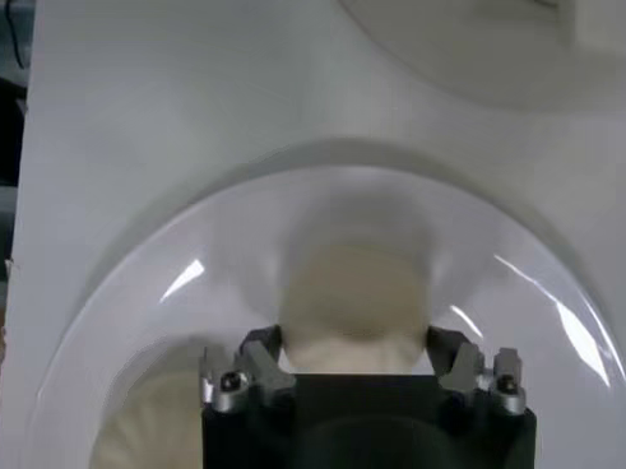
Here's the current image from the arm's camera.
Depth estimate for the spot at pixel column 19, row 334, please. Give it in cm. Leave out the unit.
24.3
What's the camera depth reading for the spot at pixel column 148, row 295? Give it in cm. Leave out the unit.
22.3
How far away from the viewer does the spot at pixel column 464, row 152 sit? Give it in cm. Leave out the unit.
25.1
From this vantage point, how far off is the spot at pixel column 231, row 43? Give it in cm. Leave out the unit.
25.8
